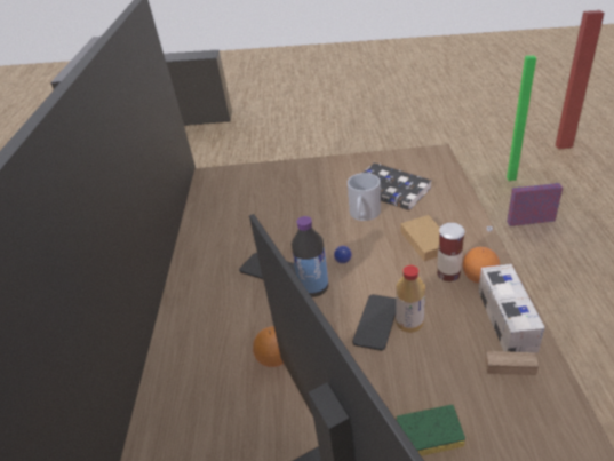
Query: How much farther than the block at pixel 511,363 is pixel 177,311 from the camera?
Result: 10.0 inches
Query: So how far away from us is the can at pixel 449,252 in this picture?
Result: 41.5 inches
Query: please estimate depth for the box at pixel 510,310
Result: 36.7 inches
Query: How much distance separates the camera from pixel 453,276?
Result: 43.1 inches
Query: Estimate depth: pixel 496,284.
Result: 38.9 inches
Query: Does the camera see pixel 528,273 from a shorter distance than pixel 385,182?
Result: nope
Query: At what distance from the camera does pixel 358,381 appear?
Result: 19.5 inches
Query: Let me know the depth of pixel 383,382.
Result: 36.8 inches
